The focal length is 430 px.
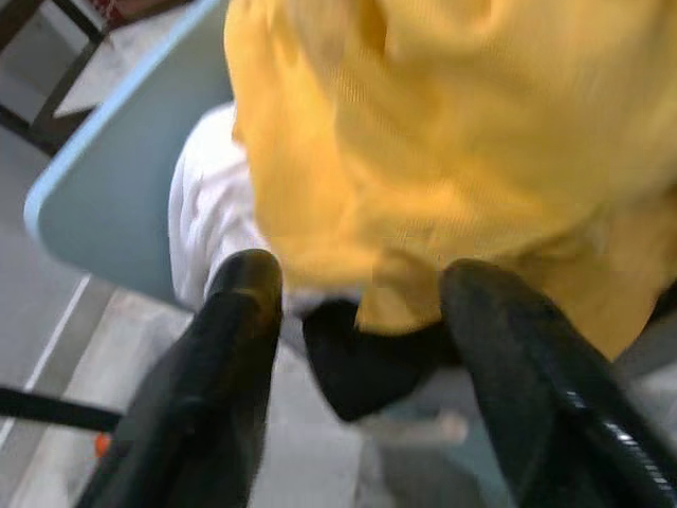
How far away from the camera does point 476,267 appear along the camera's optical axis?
0.09m

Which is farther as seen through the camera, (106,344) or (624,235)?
(106,344)

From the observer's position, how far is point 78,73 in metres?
0.92

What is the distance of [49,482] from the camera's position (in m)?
0.94

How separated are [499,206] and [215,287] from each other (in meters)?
0.07

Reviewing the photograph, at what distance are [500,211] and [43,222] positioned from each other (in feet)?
1.02

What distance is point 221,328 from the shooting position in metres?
0.07

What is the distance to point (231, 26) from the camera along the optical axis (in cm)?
23.7

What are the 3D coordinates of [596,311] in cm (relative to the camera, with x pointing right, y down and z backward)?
(9.3, 2.1, -15.7)

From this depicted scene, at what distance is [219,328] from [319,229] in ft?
0.39

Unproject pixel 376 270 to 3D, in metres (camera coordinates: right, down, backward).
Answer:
(0.013, 0.006, -0.162)

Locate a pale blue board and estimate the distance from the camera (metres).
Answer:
[128,180], 0.323 metres

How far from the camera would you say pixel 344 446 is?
0.79 metres

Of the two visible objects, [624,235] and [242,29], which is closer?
[624,235]

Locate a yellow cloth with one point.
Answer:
[444,148]

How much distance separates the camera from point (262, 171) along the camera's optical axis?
0.20 meters

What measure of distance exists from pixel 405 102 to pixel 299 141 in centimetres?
9.5

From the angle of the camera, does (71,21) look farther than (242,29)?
Yes

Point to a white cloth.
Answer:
(206,227)

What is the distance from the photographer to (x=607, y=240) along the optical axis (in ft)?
0.45
